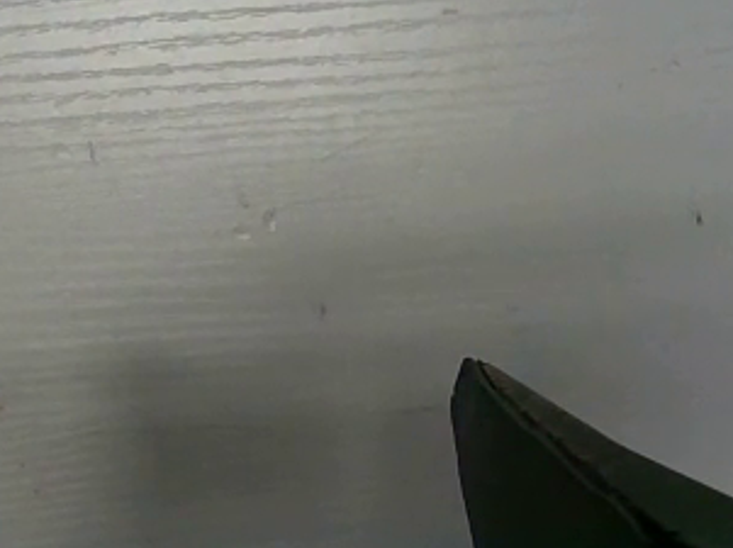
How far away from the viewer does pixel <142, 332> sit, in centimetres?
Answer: 20.6 cm
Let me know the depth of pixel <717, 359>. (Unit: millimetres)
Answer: 216 mm
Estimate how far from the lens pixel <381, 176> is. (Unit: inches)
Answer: 8.1 in
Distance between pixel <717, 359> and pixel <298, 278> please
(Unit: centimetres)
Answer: 9.2 cm
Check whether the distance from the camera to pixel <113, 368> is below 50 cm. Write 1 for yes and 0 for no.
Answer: 1
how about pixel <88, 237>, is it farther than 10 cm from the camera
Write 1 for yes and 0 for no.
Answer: 1
